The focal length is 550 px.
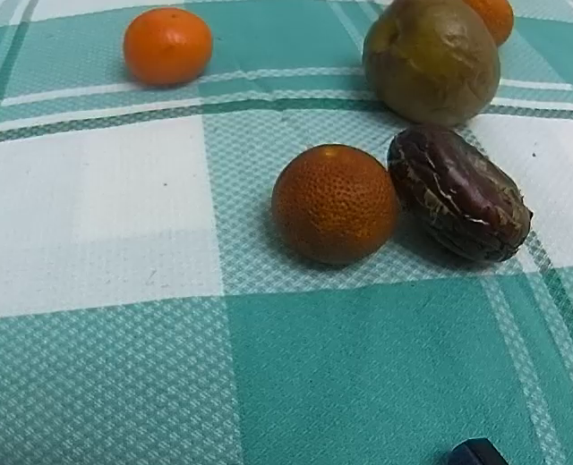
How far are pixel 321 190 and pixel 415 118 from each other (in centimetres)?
7.1

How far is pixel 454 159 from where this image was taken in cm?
13.5

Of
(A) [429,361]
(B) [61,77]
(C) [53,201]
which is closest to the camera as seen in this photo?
(A) [429,361]

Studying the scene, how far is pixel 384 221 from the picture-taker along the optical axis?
0.13m

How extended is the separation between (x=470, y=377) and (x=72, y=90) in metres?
0.17

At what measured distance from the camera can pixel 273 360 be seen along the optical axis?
124 mm

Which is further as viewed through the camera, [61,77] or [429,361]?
[61,77]

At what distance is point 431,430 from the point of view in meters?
0.12

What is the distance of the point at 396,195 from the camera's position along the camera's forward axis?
14.3cm

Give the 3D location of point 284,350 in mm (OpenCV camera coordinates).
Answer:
(0, 27, 126)

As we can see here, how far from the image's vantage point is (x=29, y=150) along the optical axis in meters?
0.17

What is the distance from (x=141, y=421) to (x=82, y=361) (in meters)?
0.02

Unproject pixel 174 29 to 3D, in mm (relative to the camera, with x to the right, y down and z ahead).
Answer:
(-38, -74, 187)

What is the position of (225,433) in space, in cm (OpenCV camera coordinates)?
(-1.2, 4.2, 11.1)

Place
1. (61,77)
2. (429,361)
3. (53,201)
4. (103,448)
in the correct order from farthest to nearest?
(61,77) → (53,201) → (429,361) → (103,448)

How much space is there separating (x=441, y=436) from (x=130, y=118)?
0.14m

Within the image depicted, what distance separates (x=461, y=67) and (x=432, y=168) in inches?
2.18

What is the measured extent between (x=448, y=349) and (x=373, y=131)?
0.281 ft

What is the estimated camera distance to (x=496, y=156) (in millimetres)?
184

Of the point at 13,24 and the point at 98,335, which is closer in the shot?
the point at 98,335

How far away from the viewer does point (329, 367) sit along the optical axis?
0.12m

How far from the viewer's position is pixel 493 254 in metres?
0.14

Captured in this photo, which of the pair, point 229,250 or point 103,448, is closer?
point 103,448
